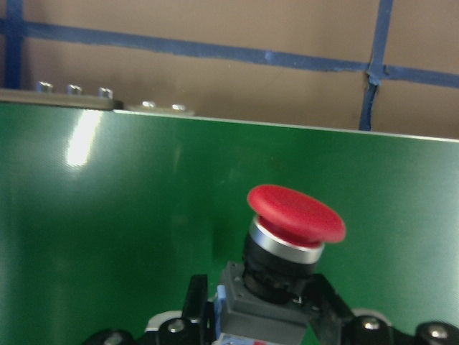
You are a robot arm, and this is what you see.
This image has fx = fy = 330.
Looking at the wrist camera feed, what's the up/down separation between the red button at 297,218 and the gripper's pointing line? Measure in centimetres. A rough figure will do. Up: 4 cm.
